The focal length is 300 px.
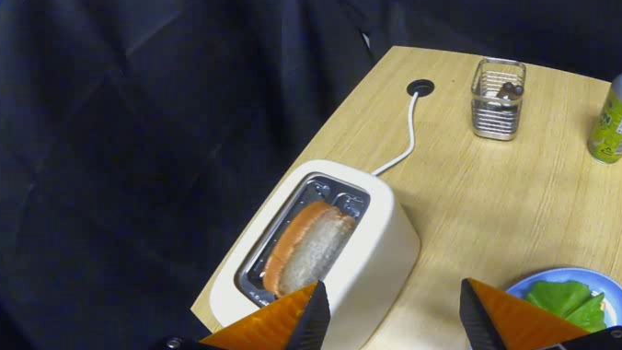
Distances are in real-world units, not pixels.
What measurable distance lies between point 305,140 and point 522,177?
0.785m

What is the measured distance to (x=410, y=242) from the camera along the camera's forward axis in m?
0.319

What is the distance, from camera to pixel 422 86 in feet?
1.782

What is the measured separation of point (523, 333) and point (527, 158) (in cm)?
39.6

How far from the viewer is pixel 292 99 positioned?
0.964m

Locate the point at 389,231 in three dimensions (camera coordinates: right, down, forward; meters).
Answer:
(0.066, 0.056, 0.249)

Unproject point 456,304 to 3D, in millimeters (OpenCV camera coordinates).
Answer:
(166, 187, 307)

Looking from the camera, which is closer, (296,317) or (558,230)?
(296,317)

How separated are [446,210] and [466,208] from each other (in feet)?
0.095

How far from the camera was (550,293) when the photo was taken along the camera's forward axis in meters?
0.237

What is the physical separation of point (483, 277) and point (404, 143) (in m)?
0.280

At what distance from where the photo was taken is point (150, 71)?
653mm

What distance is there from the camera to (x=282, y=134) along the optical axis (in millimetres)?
1006

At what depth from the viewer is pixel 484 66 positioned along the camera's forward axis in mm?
387

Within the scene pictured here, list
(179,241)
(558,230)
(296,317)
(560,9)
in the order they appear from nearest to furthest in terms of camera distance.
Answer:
(296,317) → (558,230) → (560,9) → (179,241)

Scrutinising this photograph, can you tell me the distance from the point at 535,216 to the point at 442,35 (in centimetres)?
69.6

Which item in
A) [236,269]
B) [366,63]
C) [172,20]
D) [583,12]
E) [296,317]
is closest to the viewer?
[296,317]

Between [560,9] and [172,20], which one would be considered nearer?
[560,9]

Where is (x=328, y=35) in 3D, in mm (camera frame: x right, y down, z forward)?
(33, -508, 876)

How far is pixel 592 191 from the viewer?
0.931 feet

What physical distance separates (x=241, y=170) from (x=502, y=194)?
758 millimetres

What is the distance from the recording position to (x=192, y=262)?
882 mm

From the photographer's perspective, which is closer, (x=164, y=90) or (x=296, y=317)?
(x=296, y=317)
